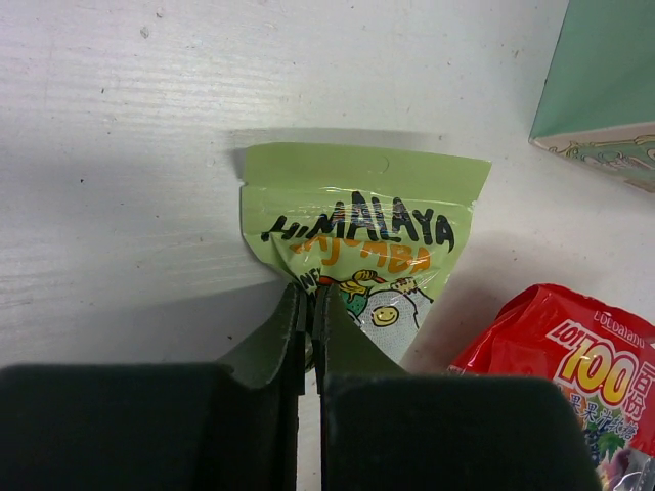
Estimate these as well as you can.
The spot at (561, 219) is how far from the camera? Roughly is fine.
The spot at (561, 219) sits about 24 cm away.
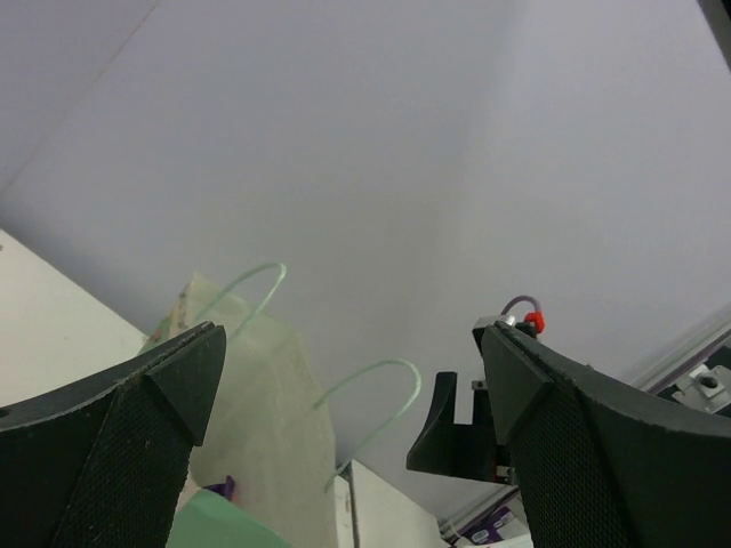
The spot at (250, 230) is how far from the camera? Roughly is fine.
The spot at (250, 230) sits about 70 cm away.
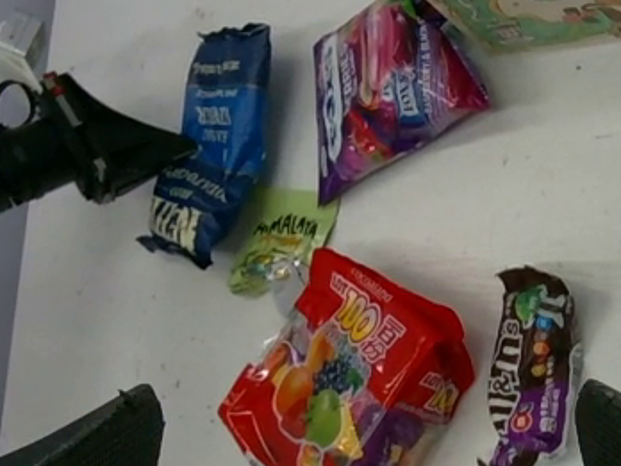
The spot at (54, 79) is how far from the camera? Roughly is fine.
The spot at (54, 79) sits about 60 cm away.
